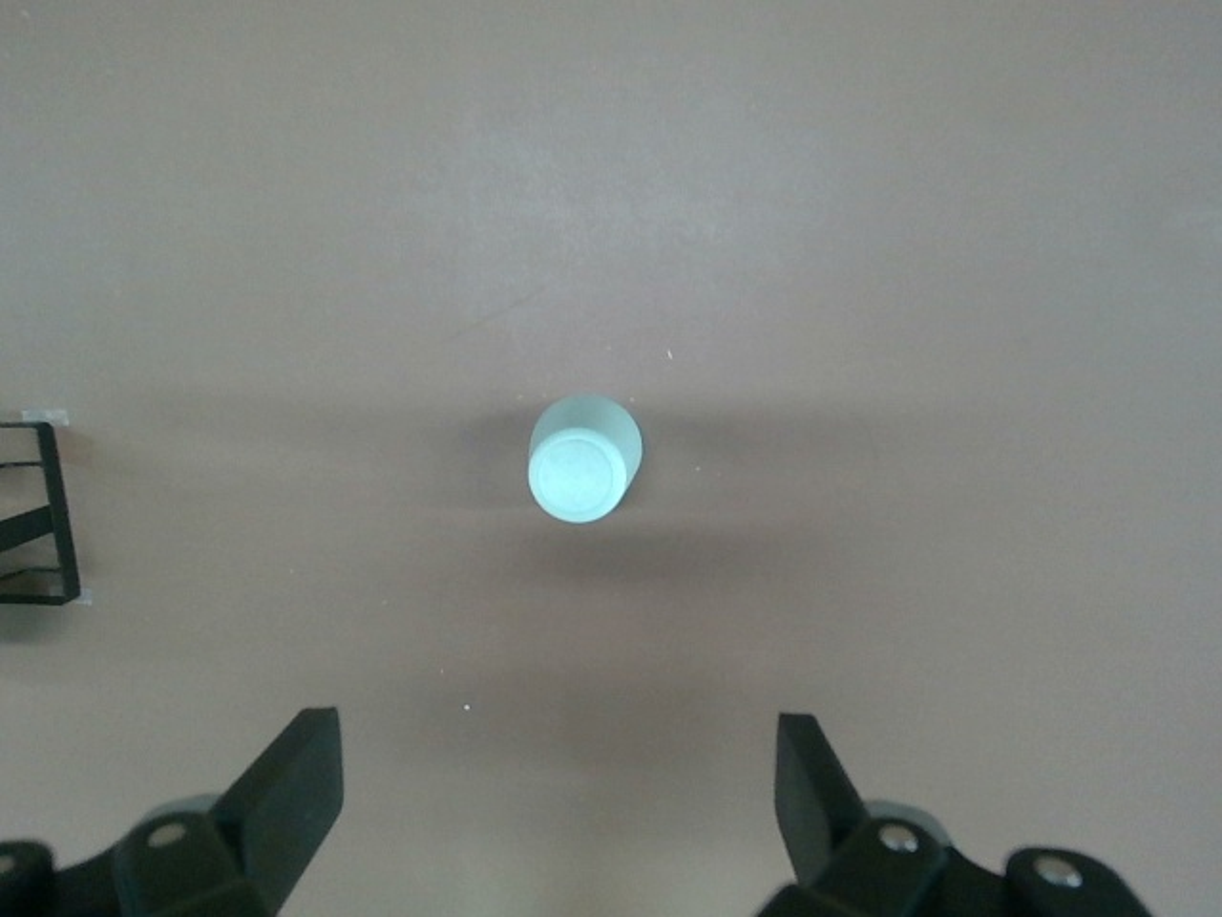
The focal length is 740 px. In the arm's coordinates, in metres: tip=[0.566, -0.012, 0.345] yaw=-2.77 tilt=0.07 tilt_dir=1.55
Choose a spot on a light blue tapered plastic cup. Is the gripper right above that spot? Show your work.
Light blue tapered plastic cup: at (587, 447)
Where the gripper would land: (605, 480)
Offset right in the image ~ -0.011 m
Offset up in the image ~ 0.019 m
Image right, in the arm's axes = (cos(yaw), sin(yaw)) = (cos(-2.77), sin(-2.77)) = (-0.932, -0.363)
Image up, in the arm's axes = (-sin(yaw), cos(yaw)) = (0.363, -0.932)
Move = offset right * image right + offset up * image up = -0.011 * (-0.932, -0.363) + 0.019 * (0.363, -0.932) = (0.017, -0.014) m
New position = tip + move = (0.566, -0.012) + (0.017, -0.014) = (0.583, -0.026) m
Length of the move = sqrt(0.017**2 + (-0.014)**2) = 0.022 m
Lined up (within 0.02 m)? 0.022 >= 0.02, so no
